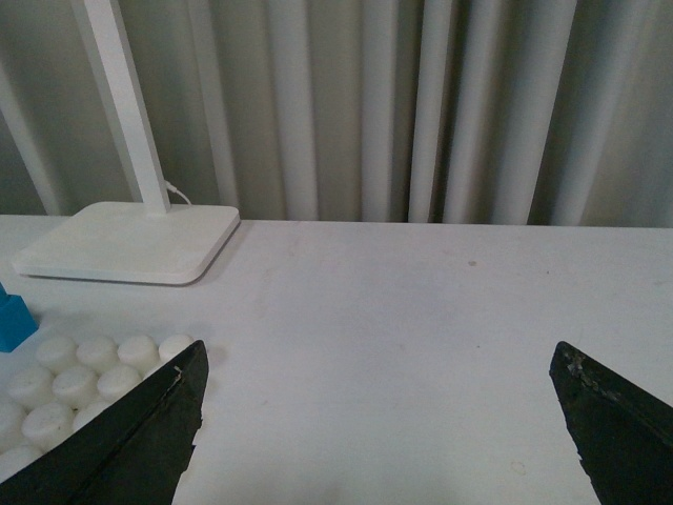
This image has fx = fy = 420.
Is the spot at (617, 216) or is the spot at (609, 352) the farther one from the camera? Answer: the spot at (617, 216)
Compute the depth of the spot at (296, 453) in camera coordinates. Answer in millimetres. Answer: 264 mm
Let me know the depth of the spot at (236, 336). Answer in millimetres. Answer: 361 mm
